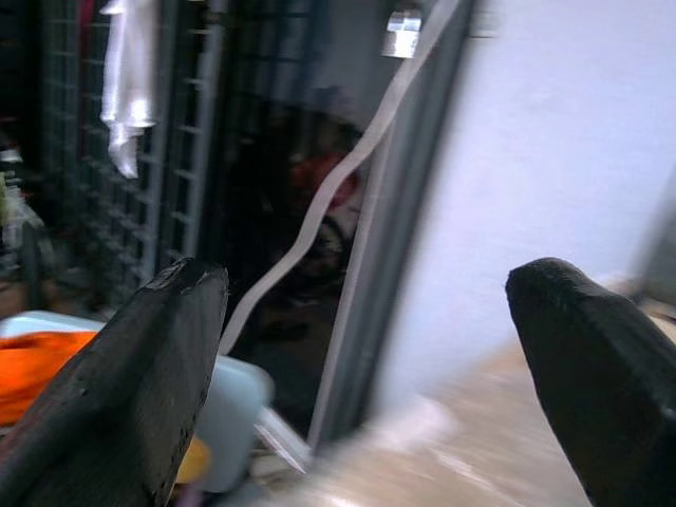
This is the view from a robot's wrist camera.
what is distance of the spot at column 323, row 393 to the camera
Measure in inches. In this image, the depth of the spot at column 323, row 393 is roughly 34.7 in.
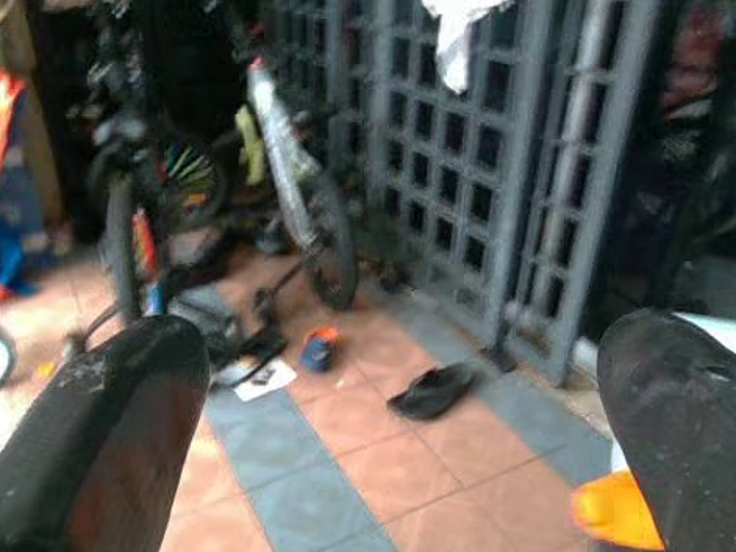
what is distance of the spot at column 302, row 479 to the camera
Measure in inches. In this image, the depth of the spot at column 302, row 479 is roughly 44.8 in.
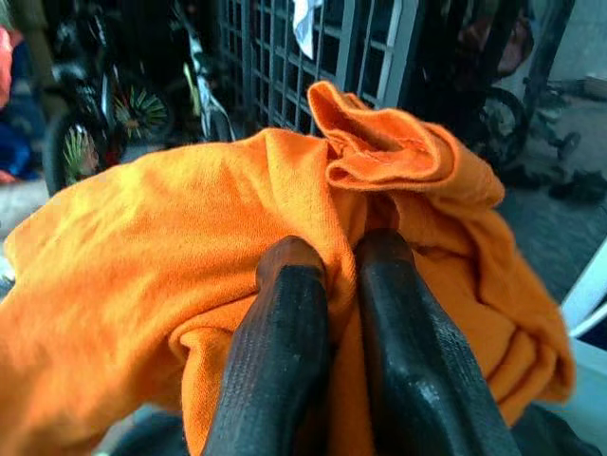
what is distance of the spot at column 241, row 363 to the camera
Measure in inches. In this image, the depth of the spot at column 241, row 363 is roughly 2.4 in.
